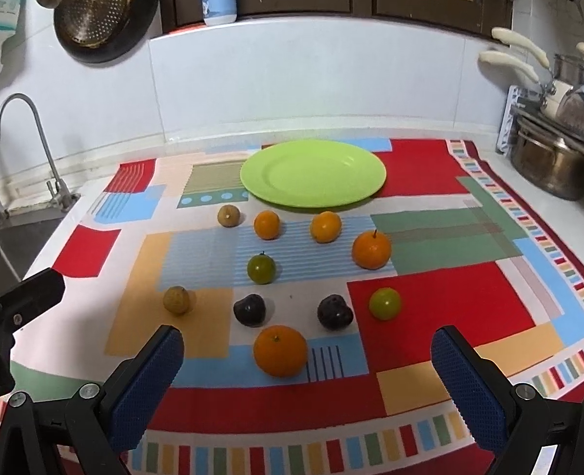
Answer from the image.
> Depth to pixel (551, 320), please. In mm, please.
221 millimetres.
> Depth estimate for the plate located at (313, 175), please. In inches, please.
17.9 inches.
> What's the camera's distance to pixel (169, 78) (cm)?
45.1 centimetres.
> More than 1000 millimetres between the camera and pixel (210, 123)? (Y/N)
N.
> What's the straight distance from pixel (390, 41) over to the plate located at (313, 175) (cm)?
29.0 centimetres.
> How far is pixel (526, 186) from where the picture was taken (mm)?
436 millimetres.
